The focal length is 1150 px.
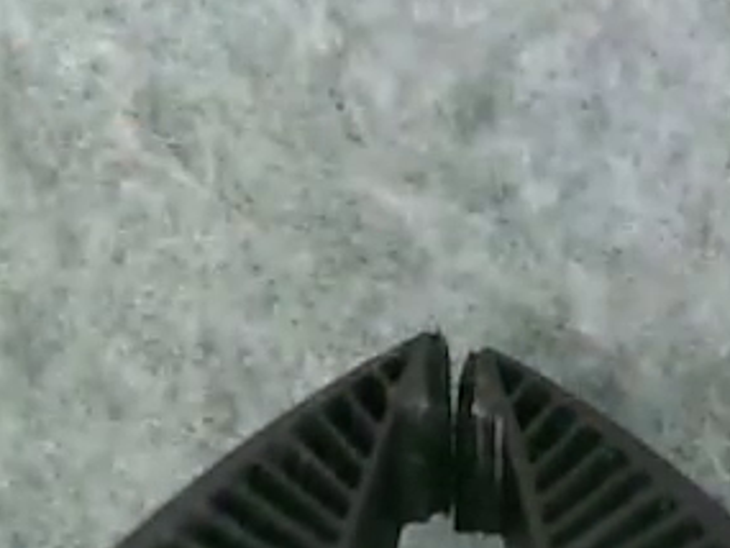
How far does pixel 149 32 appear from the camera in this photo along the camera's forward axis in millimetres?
140

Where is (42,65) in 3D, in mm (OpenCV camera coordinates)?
(-37, -25, 141)

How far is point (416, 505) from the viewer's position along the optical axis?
0.120 metres

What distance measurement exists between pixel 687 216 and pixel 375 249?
0.038 meters

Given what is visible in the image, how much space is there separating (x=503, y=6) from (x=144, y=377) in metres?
0.060

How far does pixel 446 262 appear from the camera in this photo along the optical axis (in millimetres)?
137

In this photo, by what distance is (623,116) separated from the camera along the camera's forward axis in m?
0.136

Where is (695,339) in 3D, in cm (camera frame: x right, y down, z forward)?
(3.9, 0.8, 13.5)

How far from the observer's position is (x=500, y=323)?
0.136 m

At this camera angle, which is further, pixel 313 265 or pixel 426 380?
pixel 313 265

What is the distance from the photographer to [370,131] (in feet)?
0.452

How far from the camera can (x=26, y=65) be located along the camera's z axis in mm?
141

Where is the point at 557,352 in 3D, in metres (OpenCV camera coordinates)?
(0.023, 0.009, 0.136)

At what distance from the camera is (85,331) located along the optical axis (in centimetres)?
14.0

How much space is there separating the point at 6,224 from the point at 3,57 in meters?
0.019

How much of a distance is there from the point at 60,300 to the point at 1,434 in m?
0.016

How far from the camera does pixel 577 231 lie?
0.136 m

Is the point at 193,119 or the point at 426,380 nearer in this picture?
the point at 426,380

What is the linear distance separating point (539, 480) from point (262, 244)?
0.047 meters

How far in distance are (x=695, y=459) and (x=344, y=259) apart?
48 millimetres

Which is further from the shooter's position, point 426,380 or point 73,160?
point 73,160
